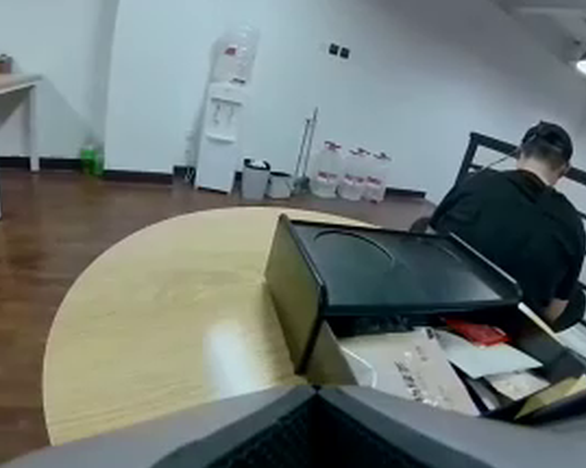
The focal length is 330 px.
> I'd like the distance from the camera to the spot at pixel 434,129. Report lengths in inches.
I'd say 137 in.
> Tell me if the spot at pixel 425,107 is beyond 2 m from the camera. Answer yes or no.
yes
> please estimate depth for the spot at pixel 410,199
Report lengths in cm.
Depth: 377 cm.
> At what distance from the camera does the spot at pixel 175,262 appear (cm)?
Roughly 38 cm from the viewpoint.
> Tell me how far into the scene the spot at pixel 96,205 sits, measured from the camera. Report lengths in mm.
I'd estimate 1999 mm.
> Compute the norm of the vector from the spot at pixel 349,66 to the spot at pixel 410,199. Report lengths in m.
Around 1.73 m.
